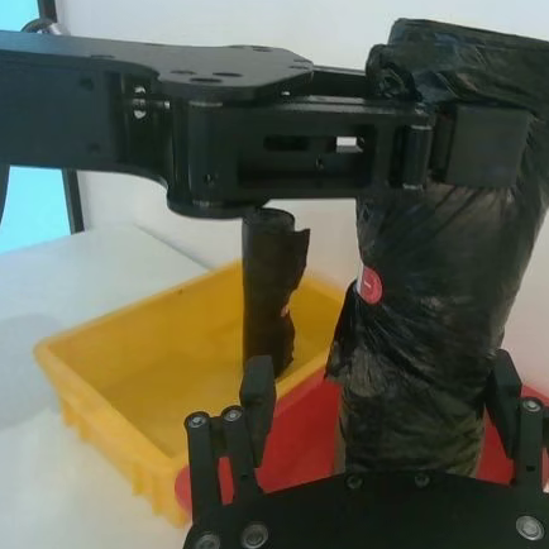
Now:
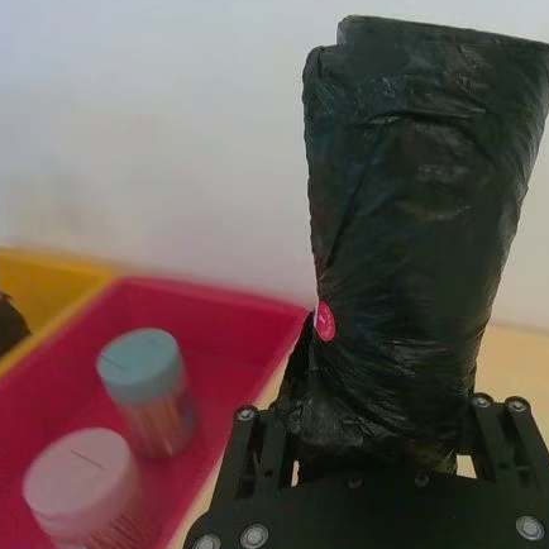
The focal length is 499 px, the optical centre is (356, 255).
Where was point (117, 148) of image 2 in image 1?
hidden
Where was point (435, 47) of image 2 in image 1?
on the gripper
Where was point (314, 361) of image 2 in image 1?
on the gripper
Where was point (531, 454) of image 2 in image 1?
on the gripper
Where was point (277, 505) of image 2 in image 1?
on the gripper
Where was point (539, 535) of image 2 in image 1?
on the gripper
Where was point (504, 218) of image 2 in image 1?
on the gripper
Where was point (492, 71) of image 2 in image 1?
on the gripper
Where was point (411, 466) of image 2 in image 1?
on the gripper
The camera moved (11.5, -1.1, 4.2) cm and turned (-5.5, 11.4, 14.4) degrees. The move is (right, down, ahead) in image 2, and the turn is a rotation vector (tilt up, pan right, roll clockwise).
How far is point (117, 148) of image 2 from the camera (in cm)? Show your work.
Same point in image 1: hidden, so can't triangulate
Depth by eye ≈ 41.4 cm
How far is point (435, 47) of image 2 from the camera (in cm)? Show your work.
Same point in image 1: it moves with the camera, so can't triangulate
Depth by eye ≈ 8.8 cm
